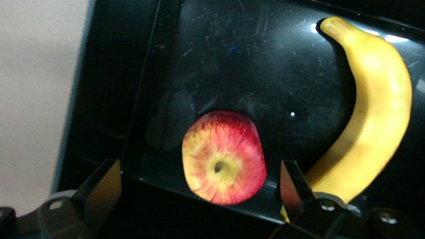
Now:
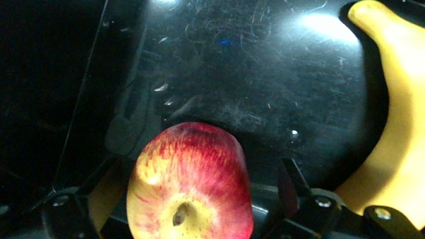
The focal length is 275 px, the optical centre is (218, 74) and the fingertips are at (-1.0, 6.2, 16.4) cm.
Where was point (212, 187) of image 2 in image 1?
[237, 146]
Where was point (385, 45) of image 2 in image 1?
[347, 47]
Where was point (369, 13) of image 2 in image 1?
[333, 26]
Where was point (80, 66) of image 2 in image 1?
[136, 79]
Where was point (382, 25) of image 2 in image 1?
[343, 34]
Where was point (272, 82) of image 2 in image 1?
[272, 78]
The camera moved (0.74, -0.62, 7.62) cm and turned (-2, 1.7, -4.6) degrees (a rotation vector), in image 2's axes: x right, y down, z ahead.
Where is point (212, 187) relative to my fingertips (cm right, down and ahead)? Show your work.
Same point in image 1: (237, 146)
Lens distortion: small
With the camera's turn undone = (237, 146) rotated by (2, -1.7, 4.6) degrees = (223, 137)
Shift in y = 137 - 187 = -50 px
Pixels from centre = 137 - 74 = 63 px
Depth = (focal length * move down - pixels from centre * move ahead) / shift = (275 * (-0.62) - 63 * 7.62) / (-50) = (-170.5 - 480.06) / (-50) = -650.56 / (-50) = 13.0 cm
Right of the camera = (x - centre x) * depth / focal length = (212 - 218) * 13.0 / 275 = -0.3 cm
Down from the camera = (y - centre y) * depth / focal length = (187 - 74) * 13.0 / 275 = 5.3 cm
From the fingertips = (right, down, depth) - fingertips = (-0.3, 5.3, 13.0) - (-1.0, 6.2, 16.4) = (0.7, -0.9, -3.4) cm
If I closed now, would that point be between the fingertips? maybe
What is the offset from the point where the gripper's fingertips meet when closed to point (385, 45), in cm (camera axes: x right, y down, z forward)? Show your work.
Same point in image 1: (347, 47)
Lens distortion: small
With the camera's turn undone = (347, 47) rotated by (2, -1.7, 4.6) degrees = (340, 48)
Shift in x = 340 - 385 = -45 px
Pixels from centre = 340 - 218 = 122 px
Depth = (focal length * move right - pixels from centre * move ahead) / shift = (275 * 0.74 - 122 * 7.62) / (-45) = (203.5 - 929.64) / (-45) = -726.14 / (-45) = 16.1 cm
Right of the camera ~ 9.9 cm
Down from the camera ~ -1.8 cm
From the fingertips = (right, down, depth) - fingertips = (9.9, -1.8, 16.1) - (-1.0, 6.2, 16.4) = (10.9, -8.0, -0.3) cm
If I closed now, would that point be between the fingertips? no
